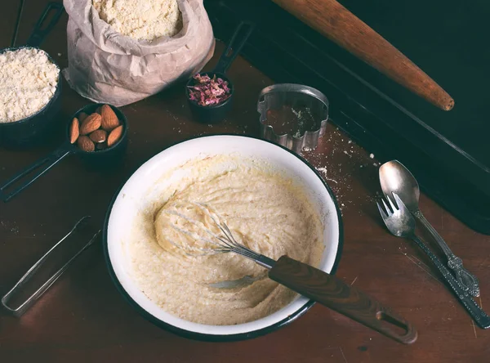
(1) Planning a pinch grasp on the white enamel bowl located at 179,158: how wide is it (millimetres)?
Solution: Edge to edge, the white enamel bowl located at 179,158 spans 202 millimetres.
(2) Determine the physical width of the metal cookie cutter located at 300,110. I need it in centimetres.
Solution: A grasp on the metal cookie cutter located at 300,110 requires a jaw opening of about 6.3 centimetres.
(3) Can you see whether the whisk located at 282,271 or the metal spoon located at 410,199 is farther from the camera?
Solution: Comparing the metal spoon located at 410,199 and the whisk located at 282,271, the more distant object is the metal spoon.
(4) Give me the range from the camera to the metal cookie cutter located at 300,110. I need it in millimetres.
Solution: The metal cookie cutter located at 300,110 has a depth from the camera of 792 millimetres.
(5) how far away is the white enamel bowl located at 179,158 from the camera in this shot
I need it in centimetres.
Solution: Seen from the camera, the white enamel bowl located at 179,158 lies at a depth of 71.3 centimetres.
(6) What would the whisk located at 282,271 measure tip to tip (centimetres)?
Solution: In the real world, the longest dimension of the whisk located at 282,271 is about 22.1 centimetres.
